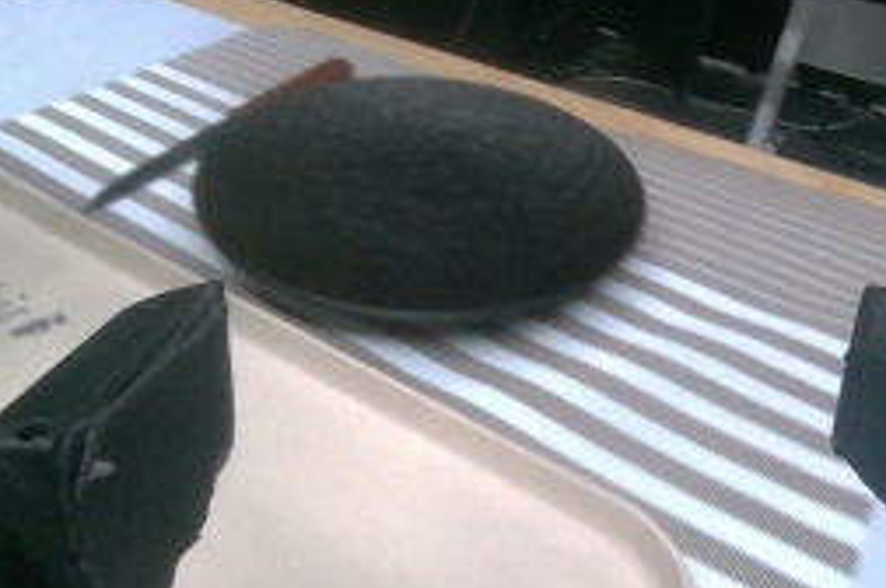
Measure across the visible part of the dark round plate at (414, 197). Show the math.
Physical span ≈ 20.1 cm
Opposite edges: (197, 199), (642, 199)
Span in pixels = 642 − 197 = 445 px
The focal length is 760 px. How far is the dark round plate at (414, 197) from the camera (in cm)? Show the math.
Distance from the camera = focal length × physical span / span in pixels = 760 × 20.1 / 445 = 34.3 cm
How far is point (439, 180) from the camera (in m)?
0.382
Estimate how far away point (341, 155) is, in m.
0.390
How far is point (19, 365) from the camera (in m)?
0.274
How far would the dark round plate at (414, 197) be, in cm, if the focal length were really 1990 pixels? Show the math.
Distance from the camera = focal length × physical span / span in pixels = 1990 × 20.1 / 445 = 89.9 cm
